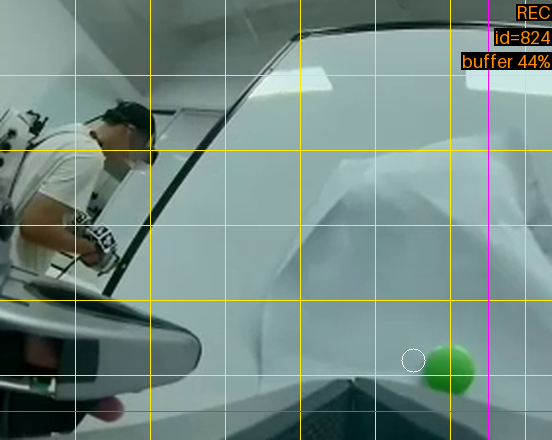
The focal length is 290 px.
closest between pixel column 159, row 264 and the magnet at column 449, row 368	the magnet at column 449, row 368
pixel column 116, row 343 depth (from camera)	5 inches
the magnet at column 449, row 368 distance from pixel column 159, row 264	11 inches
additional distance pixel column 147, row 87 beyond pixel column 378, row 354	125 inches
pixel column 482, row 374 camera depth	5 inches
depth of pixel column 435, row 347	6 inches
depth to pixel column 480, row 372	5 inches
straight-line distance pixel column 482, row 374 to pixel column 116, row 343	7 inches
